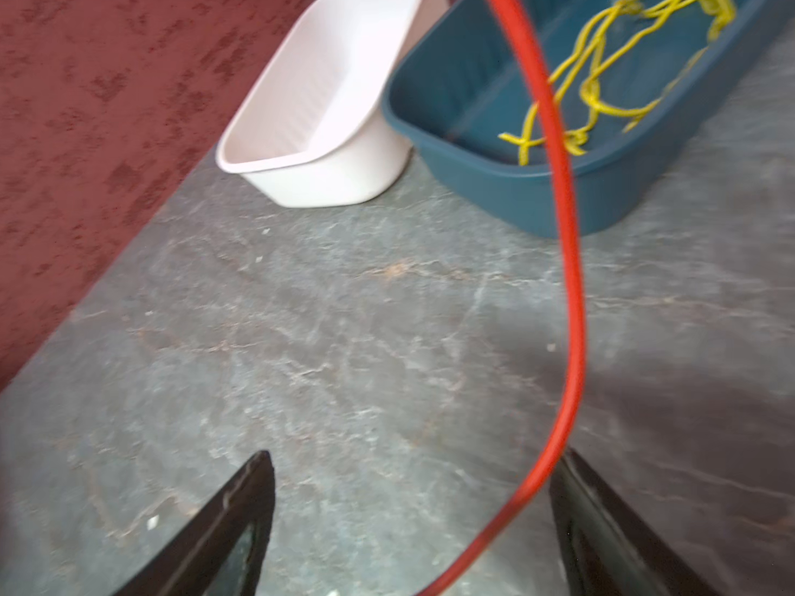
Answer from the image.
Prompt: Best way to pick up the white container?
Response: Grip it by the rim.

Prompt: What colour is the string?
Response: The string is yellow.

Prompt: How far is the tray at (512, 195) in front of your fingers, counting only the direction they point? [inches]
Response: 4.0

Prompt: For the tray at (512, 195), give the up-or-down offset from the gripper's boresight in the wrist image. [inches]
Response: 1.5 up

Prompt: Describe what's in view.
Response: A red cable-like strand crosses in front of a grey marbled surface with two open containers, one white and one blue holding yellow string, next to a dark red area, with dark gripper fingers at the bottom.

